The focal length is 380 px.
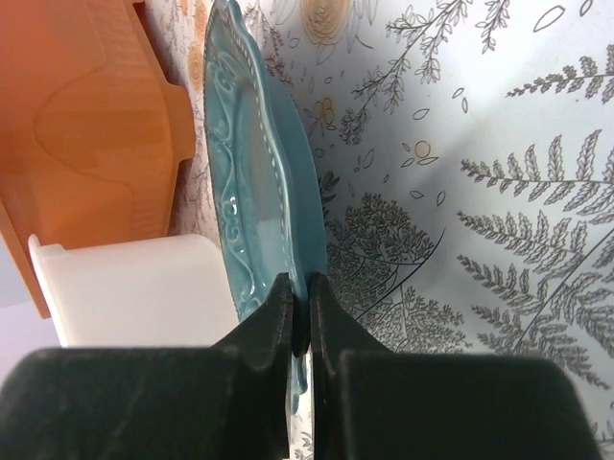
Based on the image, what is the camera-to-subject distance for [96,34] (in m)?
0.330

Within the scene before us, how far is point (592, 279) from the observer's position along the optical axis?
114 mm

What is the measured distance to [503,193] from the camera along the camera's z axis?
13.1 cm

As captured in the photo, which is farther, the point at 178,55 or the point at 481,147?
the point at 178,55

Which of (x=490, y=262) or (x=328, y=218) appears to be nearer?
(x=490, y=262)

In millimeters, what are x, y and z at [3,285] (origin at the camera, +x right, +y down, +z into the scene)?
(-690, 116, 845)

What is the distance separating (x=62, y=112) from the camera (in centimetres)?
28.7

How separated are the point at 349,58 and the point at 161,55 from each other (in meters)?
0.296

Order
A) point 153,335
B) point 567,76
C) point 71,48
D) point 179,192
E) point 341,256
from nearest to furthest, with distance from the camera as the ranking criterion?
point 567,76, point 341,256, point 153,335, point 71,48, point 179,192

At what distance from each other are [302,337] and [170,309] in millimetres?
210

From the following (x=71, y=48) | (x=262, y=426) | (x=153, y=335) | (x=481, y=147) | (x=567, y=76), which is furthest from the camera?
(x=71, y=48)

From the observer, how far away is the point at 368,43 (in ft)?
0.542

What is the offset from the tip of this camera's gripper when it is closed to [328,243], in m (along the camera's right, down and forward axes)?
(0.014, -0.013, 0.072)

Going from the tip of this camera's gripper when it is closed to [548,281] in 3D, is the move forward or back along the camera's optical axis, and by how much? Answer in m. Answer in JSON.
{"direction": "back", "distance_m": 0.025}

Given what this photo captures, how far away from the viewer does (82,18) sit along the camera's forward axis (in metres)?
0.332

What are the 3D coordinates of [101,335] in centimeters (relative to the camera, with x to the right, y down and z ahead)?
(-14.2, 7.0, 25.7)

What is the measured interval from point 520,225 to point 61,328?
0.271m

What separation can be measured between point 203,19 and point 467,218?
0.869 feet

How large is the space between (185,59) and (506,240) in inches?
12.65

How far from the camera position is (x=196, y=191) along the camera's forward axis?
39.6cm

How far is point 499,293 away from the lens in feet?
0.460

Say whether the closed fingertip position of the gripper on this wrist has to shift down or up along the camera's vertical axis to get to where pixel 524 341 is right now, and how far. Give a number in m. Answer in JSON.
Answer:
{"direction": "down", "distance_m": 0.020}

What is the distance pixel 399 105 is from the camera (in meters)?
0.159

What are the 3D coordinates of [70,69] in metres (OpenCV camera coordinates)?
(-0.188, -0.131, 0.295)

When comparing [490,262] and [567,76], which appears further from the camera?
[490,262]

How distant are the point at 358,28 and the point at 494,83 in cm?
7.2

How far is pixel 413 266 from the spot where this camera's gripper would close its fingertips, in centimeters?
5.5
